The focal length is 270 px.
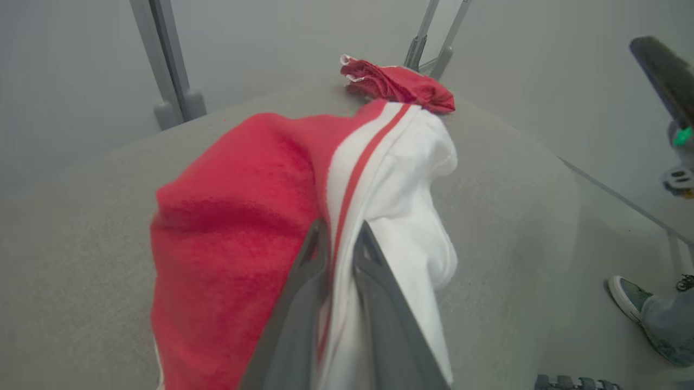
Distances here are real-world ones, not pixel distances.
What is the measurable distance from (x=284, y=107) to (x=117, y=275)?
0.296 metres

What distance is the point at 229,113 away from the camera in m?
0.375

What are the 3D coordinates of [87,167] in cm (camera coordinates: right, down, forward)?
(-28.5, -4.4, 27.8)

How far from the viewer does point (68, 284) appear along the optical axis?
198mm

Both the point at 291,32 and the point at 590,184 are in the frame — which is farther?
the point at 590,184

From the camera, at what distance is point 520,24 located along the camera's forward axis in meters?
0.876

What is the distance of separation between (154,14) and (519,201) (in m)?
0.677

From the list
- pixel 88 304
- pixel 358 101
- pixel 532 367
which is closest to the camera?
pixel 88 304

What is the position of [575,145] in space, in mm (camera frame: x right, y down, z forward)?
(818, -221, 929)

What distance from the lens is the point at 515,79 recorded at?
3.177 ft

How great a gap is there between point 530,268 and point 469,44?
104.0 cm

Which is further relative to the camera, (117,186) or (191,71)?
(191,71)

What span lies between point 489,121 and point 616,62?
0.657 metres

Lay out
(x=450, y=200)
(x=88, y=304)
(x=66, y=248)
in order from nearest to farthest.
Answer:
(x=88, y=304) → (x=66, y=248) → (x=450, y=200)

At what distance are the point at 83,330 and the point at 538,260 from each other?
44.6 centimetres

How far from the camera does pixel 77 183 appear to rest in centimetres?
26.1

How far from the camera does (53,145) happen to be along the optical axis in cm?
44.2

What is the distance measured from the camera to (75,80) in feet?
1.353

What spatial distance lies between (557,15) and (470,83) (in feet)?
1.108

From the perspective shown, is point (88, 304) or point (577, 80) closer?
point (88, 304)

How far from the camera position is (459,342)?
0.238 meters

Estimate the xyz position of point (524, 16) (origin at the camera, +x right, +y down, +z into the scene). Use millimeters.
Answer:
(593, -643, 859)

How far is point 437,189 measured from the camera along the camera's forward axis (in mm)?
339
